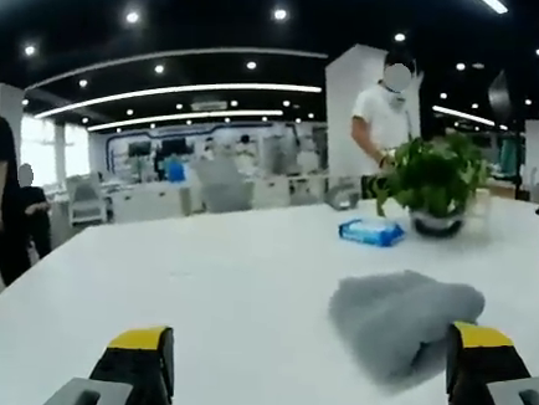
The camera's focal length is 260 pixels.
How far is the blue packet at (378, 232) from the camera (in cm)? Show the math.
Actual span ≈ 18.4 cm
Endpoints: (339, 232), (404, 232)
Span in pixels = 404 - 339 = 65 px
Distance = focal length × actual span / span in pixels = 260 × 18.4 / 65 = 73.6 cm
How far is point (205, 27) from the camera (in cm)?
259.7
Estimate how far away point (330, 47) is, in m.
3.399
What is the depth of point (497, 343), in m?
0.077
